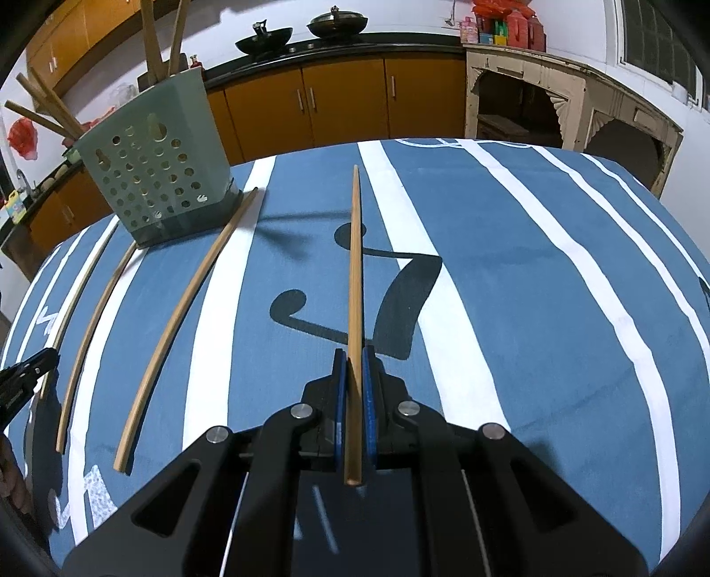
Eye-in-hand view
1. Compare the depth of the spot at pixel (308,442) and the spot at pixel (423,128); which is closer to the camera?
The spot at pixel (308,442)
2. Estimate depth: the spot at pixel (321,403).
8.6 cm
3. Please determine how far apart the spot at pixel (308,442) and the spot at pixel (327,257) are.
13.0 cm
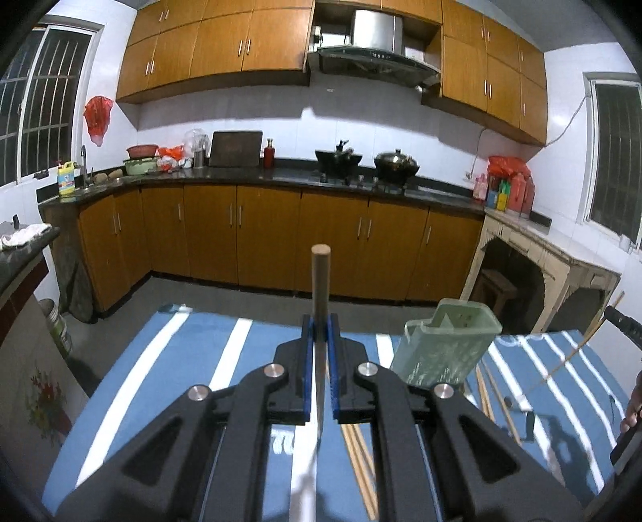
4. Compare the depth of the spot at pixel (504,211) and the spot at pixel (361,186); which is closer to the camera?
The spot at pixel (361,186)
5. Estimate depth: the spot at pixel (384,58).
108.2 cm
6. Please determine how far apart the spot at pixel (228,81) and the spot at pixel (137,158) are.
95.9 cm
